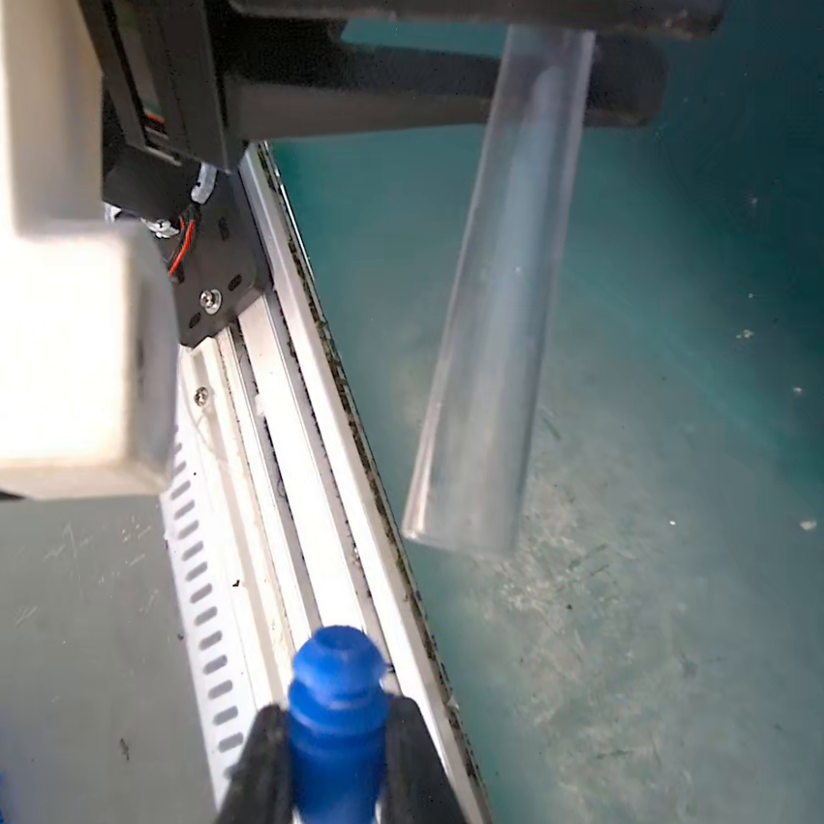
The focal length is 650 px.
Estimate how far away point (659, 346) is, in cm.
22.2
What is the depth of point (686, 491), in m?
0.209
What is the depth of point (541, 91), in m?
0.104
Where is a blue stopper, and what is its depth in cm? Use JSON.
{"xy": [337, 697], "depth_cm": 8.3}
